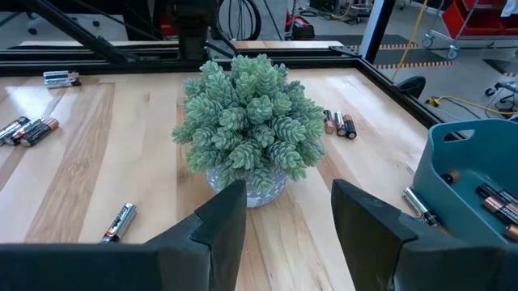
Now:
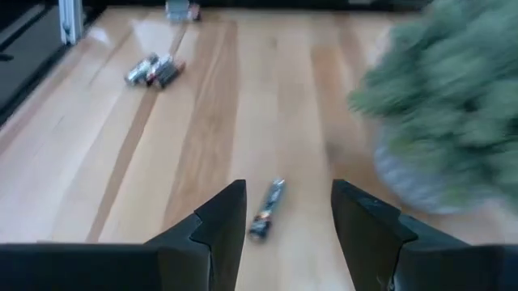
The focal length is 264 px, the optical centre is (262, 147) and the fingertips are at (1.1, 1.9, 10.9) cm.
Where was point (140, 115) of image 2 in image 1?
[5, 170]
